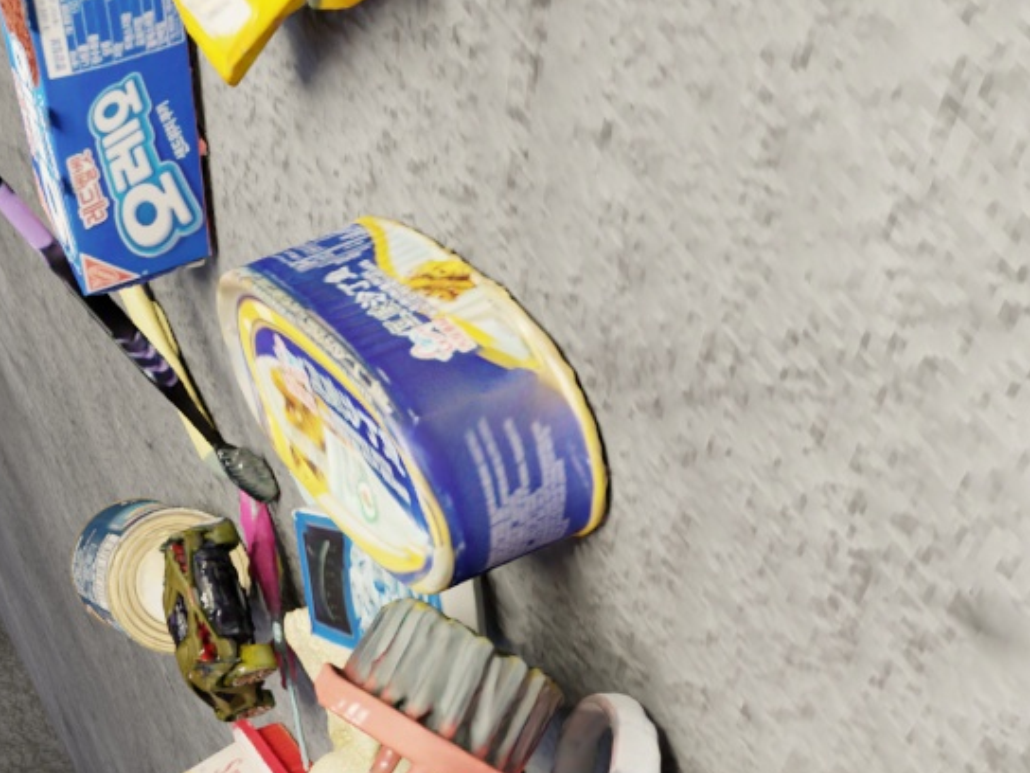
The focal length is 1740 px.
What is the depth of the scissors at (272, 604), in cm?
79.2
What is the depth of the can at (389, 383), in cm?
48.1
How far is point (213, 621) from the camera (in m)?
0.759
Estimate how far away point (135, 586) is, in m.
0.874
